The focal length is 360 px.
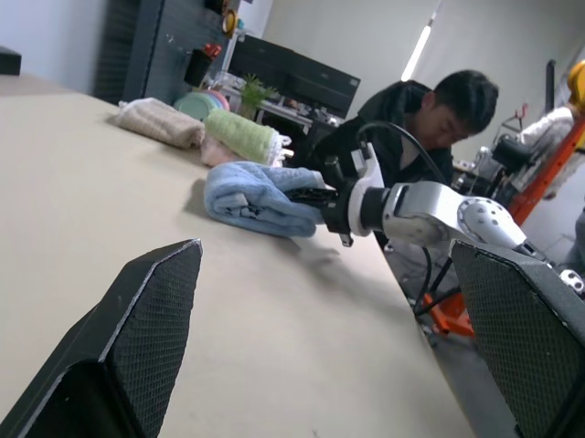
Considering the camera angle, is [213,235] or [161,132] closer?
[213,235]

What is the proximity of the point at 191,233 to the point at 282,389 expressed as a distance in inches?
7.39

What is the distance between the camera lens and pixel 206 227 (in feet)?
1.22

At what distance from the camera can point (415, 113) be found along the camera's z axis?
1.10 m

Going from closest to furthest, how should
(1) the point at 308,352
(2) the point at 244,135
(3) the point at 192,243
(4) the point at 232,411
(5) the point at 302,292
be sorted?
(3) the point at 192,243 < (4) the point at 232,411 < (1) the point at 308,352 < (5) the point at 302,292 < (2) the point at 244,135

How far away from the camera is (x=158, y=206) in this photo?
0.37 m

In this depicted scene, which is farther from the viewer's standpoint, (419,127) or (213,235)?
(419,127)

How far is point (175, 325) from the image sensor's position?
0.271ft

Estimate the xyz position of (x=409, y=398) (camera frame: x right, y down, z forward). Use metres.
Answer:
(0.080, 0.124, 0.249)

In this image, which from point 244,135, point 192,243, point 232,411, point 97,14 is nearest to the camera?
point 192,243

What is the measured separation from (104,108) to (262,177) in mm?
411

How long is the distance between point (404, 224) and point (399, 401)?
17.4cm

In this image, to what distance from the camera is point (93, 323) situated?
0.06 meters

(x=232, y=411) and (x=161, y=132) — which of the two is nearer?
(x=232, y=411)

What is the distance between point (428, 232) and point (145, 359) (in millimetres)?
329

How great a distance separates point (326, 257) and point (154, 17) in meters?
0.93

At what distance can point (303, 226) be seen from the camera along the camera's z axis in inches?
16.57

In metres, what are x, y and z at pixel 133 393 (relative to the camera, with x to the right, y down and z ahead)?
(-0.028, 0.030, 0.062)

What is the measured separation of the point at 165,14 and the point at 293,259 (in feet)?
3.19

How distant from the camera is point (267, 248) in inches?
15.07

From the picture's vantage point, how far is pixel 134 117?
23.05 inches

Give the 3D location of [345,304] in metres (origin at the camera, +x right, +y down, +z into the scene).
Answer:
(0.048, 0.079, 0.337)

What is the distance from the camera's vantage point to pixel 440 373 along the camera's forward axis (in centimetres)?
29.1
